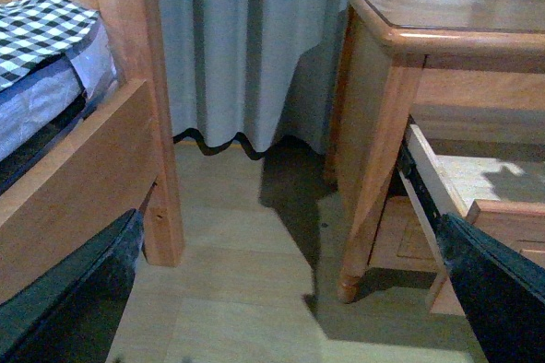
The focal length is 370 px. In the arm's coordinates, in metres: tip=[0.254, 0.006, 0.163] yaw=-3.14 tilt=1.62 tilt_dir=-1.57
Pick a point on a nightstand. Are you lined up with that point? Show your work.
Nightstand: pixel (385, 106)
Where the gripper would land if lowered straight down: below the picture
Offset right in the picture ≈ 0.149 m
Offset up in the picture ≈ 0.328 m
Picture right, in the arm's axes = (cos(yaw), sin(yaw)) = (cos(-3.14), sin(-3.14)) = (-1.000, -0.002)
Picture up, in the arm's axes = (-sin(yaw), cos(yaw)) = (0.002, -1.000)
Move = offset right × picture right + offset up × picture up = 0.149 × (-1.000, -0.002) + 0.328 × (0.002, -1.000) = (-0.148, -0.328) m
Goal = tip + move = (0.254, 0.006) + (-0.148, -0.328) = (0.106, -0.322) m
Distance to move = √((-0.148)² + (-0.328)²) = 0.360 m
Lined up (within 0.02 m)? 0.360 ≥ 0.02, so no
